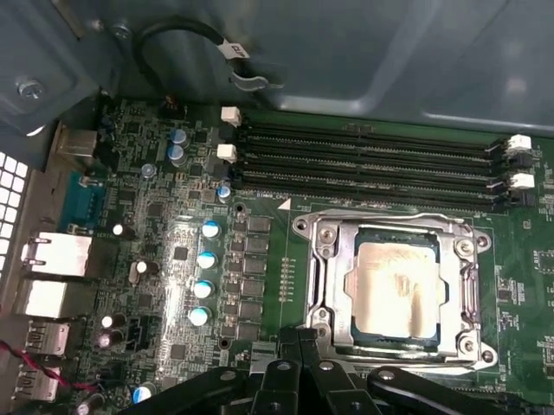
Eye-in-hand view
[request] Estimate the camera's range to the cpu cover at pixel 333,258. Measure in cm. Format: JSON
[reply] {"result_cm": 16.7}
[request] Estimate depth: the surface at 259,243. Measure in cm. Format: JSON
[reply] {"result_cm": 16.7}
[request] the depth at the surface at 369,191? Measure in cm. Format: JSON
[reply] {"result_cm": 17.8}
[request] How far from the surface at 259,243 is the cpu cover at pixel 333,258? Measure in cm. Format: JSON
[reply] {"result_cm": 3.7}
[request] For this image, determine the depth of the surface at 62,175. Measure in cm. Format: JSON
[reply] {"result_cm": 15.8}
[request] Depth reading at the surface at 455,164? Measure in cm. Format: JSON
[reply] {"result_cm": 18.2}
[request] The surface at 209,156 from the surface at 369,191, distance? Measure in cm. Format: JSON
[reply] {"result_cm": 8.5}
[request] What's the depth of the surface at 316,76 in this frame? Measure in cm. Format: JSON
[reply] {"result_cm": 16.6}
